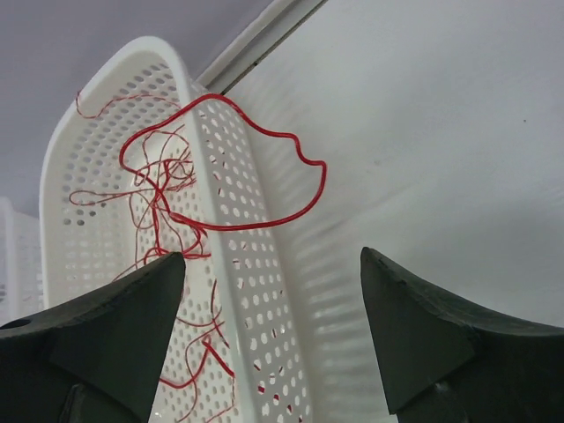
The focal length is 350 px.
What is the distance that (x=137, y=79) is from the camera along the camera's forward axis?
0.939ft

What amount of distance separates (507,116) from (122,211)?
14.53 inches

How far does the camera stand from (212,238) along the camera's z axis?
19.5cm

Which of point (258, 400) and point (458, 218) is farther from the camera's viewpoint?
point (458, 218)

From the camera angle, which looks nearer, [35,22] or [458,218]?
[458,218]

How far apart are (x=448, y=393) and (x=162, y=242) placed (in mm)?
324

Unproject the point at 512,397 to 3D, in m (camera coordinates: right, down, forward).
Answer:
(0.037, 0.030, 0.056)

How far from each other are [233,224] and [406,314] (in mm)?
133

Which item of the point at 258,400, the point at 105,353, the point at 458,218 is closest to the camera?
the point at 105,353

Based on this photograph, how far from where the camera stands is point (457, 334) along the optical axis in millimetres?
67

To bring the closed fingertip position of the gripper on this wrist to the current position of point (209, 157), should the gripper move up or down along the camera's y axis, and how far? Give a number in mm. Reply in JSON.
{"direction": "up", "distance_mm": 53}

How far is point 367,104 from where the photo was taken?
0.241m

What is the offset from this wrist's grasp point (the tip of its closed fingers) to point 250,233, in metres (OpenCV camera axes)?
(-0.016, -0.007, 0.076)

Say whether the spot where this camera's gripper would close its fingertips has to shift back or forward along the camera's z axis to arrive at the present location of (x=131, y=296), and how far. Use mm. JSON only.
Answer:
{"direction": "back", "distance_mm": 52}

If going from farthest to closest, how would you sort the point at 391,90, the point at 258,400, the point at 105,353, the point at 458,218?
the point at 391,90
the point at 458,218
the point at 258,400
the point at 105,353

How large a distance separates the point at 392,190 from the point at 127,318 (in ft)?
0.588

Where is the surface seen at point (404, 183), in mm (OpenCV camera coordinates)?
(77, -19, 222)

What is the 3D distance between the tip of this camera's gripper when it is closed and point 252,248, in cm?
7.4

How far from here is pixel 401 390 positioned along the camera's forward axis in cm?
10.0

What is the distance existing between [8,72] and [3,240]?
167mm

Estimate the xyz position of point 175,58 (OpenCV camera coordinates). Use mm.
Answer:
(-71, -103, 229)

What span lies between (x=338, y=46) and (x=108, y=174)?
0.275 meters

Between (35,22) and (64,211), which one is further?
(64,211)

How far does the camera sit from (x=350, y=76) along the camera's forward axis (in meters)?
0.251

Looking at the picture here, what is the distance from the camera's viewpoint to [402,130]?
0.740 feet

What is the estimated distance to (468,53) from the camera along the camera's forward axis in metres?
0.206

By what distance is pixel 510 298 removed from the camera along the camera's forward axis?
18.3cm
